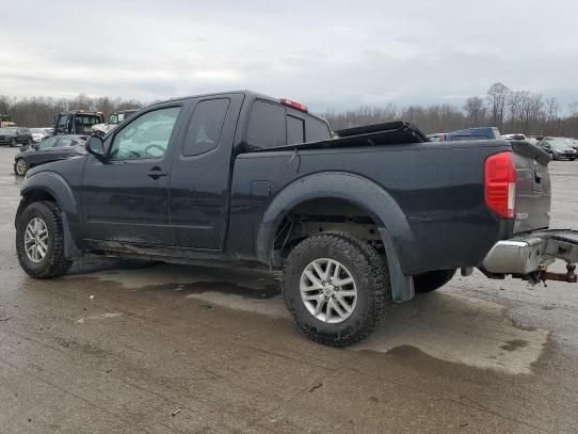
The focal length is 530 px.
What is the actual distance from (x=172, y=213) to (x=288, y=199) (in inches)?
52.1

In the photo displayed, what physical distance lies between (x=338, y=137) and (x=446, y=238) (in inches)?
54.6

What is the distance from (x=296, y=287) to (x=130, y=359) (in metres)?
1.34

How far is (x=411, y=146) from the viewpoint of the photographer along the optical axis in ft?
12.5

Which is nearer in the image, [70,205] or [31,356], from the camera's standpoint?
[31,356]

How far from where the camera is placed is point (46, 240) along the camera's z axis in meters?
5.92

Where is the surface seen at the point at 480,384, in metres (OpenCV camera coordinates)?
(1.25, 1.09, 3.44)

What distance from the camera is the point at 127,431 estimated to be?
2839 mm

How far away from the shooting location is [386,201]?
3.83 m

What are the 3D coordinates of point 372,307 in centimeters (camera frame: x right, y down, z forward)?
(61, 66, 385)

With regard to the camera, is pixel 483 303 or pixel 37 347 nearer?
pixel 37 347

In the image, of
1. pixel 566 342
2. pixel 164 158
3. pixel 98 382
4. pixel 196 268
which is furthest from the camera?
pixel 196 268

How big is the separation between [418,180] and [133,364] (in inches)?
93.1

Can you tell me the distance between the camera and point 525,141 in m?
3.86

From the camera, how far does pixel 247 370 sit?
11.9 ft

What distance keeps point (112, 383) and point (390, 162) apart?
2.41 metres

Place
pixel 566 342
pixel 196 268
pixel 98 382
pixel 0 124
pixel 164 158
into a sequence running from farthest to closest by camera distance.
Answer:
pixel 0 124
pixel 196 268
pixel 164 158
pixel 566 342
pixel 98 382

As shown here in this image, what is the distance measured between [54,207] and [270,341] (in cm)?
325

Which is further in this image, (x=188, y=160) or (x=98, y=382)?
(x=188, y=160)

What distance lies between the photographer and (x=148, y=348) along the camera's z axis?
3995mm

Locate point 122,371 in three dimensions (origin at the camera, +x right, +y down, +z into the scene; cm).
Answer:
(-113, 104, 358)

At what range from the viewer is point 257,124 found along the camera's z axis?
4940 mm

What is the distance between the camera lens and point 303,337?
4276mm
